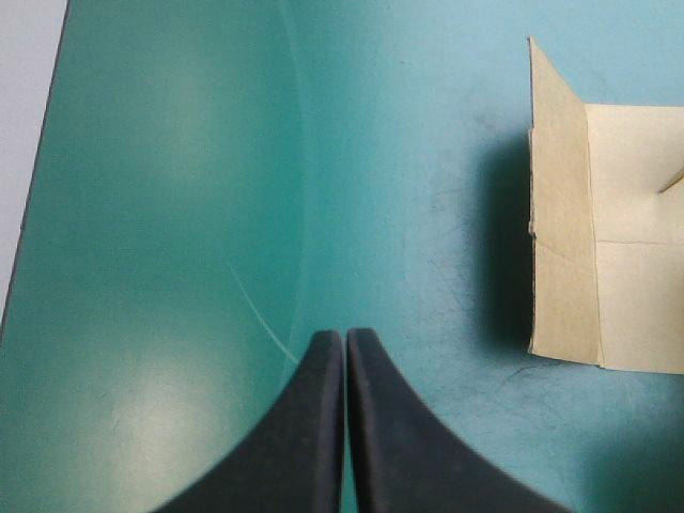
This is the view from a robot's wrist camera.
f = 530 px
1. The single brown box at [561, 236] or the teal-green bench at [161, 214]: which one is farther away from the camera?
the teal-green bench
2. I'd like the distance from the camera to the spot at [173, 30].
0.406 meters
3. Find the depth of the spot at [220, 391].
0.336 meters
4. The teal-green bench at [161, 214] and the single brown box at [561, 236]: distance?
0.256 meters
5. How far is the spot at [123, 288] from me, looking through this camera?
0.357 meters
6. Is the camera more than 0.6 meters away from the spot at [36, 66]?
no
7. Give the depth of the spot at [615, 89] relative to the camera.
0.371 meters
